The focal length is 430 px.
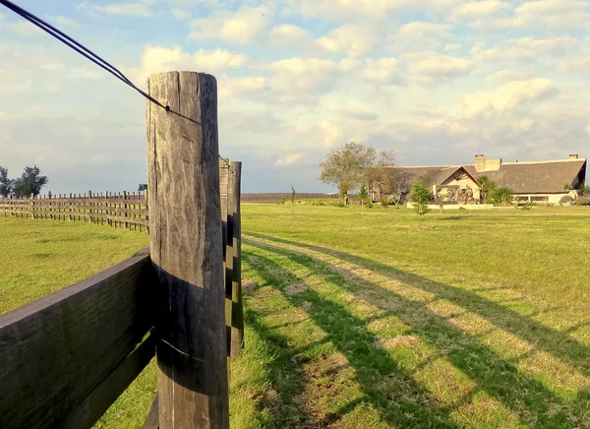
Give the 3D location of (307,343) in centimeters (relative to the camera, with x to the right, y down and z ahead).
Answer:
(15, 158, 529)

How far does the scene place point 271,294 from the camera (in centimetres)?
752

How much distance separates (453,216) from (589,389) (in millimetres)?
29299

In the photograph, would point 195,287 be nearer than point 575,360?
Yes

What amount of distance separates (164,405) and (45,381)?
28.1 inches

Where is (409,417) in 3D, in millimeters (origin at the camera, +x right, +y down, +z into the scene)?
(967, 1715, 3650)

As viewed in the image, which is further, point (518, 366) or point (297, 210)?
point (297, 210)

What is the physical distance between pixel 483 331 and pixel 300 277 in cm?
385

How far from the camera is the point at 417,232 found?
808 inches

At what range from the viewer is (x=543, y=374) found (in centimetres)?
448

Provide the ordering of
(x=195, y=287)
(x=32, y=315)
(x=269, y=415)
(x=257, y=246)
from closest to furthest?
(x=32, y=315), (x=195, y=287), (x=269, y=415), (x=257, y=246)

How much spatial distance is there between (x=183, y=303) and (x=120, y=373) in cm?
29

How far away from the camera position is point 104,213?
21.0 meters

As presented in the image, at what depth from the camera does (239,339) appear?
463 cm

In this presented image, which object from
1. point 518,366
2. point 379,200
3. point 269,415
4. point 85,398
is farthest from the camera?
point 379,200

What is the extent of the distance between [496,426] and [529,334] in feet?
8.91

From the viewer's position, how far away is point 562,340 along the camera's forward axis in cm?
560

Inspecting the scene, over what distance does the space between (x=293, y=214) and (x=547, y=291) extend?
2794 centimetres

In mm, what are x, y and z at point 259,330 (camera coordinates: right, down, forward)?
(-472, 1520, 5688)

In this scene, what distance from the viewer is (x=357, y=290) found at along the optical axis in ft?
25.2

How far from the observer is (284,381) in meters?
4.26

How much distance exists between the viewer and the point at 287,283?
8242 mm
